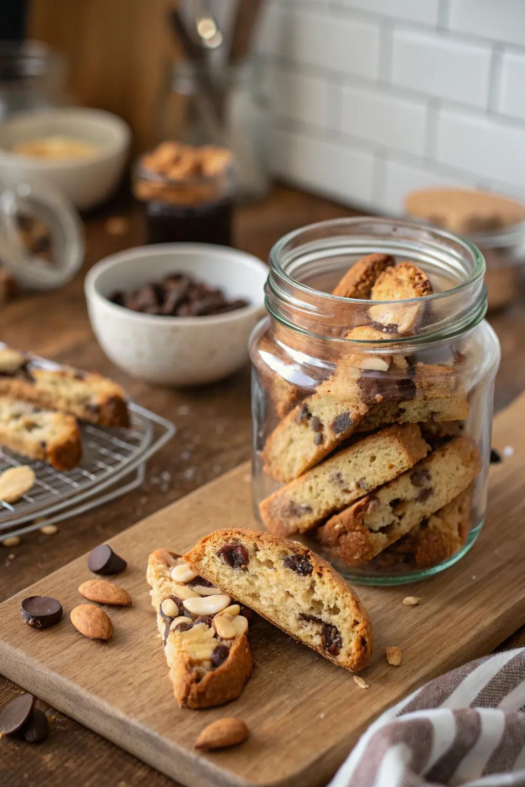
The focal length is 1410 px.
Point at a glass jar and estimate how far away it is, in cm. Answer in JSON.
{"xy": [370, 394], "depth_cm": 62.4}
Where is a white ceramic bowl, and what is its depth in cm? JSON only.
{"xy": [176, 334], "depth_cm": 82.3}
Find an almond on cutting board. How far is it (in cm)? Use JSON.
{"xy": [222, 734], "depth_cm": 56.9}
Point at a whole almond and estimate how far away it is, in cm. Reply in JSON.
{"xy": [104, 593], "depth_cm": 64.8}
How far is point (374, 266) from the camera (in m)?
0.672
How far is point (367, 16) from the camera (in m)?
1.076
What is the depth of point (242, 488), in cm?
73.8
